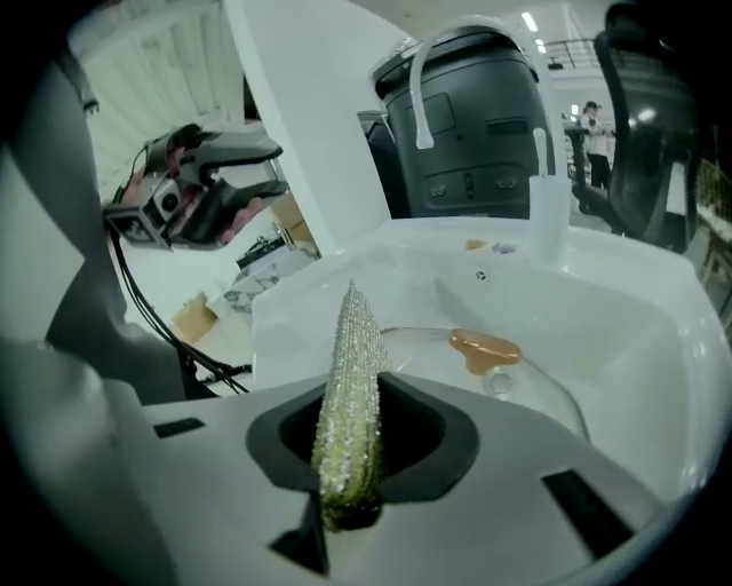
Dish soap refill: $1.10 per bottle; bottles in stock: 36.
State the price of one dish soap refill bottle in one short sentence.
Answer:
One dish soap refill bottle costs $1.10.
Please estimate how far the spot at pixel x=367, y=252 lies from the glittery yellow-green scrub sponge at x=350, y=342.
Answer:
Roughly 0.403 meters.
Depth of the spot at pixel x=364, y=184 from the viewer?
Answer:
Roughly 0.512 meters.
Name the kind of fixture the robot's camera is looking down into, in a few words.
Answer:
A white sink basin
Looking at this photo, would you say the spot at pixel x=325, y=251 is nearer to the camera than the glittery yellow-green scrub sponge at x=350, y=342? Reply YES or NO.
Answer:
NO.
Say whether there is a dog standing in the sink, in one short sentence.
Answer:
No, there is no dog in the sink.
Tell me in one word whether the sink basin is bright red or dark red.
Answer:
White
